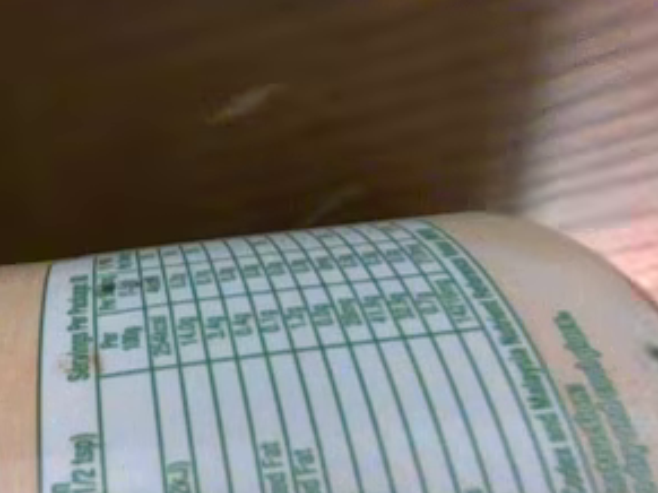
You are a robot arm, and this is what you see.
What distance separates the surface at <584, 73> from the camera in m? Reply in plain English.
It's about 0.087m away.

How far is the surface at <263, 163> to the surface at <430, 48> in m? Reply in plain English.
Around 0.022m.

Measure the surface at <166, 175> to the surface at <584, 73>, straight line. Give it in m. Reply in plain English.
I'd say 0.047m.

